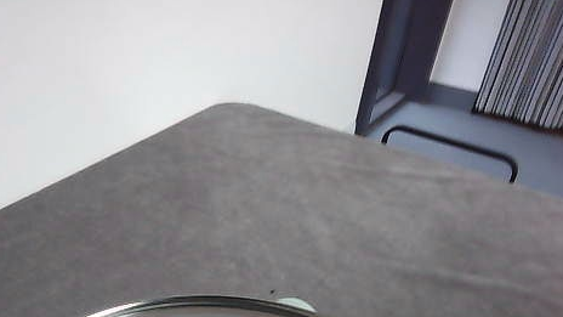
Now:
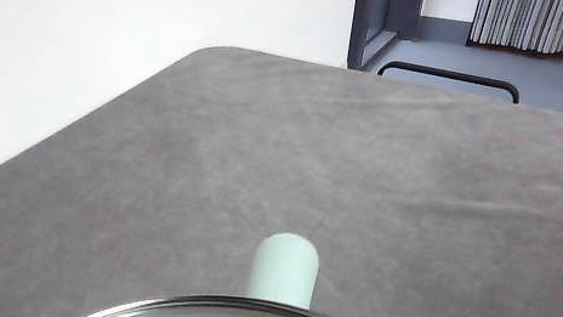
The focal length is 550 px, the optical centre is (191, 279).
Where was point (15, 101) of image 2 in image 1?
[44, 141]
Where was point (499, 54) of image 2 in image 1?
[502, 124]
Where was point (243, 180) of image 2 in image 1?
[251, 234]
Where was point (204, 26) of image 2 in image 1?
[224, 83]
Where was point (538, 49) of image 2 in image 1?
[539, 123]
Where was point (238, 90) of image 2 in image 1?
[252, 146]
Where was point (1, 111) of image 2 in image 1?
[31, 149]
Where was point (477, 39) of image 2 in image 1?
[482, 108]
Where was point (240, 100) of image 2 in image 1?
[254, 156]
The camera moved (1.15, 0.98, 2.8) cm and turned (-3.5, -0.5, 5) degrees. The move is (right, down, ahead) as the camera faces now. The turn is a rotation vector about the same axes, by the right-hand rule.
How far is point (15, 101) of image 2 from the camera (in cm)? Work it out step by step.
In image 1: (44, 141)
Lens distortion: small
With the camera's turn undone = (44, 141) rotated by (3.5, 0.5, -5) degrees = (34, 119)
Parallax in x = 34 - 15 = 19 px
Pixels from centre = 34 - 191 = -157 px
Depth = (focal length * move right - pixels from centre * move ahead) / parallax = (550 * 1.15 - (-157) * 2.8) / 19 = (632.5 - (-439.6)) / 19 = 1072.1 / 19 = 56.4 cm
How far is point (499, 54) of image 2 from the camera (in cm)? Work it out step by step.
In image 1: (502, 124)
Lens distortion: small
With the camera's turn undone = (502, 124) rotated by (3.5, 0.5, -5) degrees = (498, 59)
Parallax in y = 59 - 54 = 5 px, too small to triangulate
Estimated depth ~ 290.8 cm
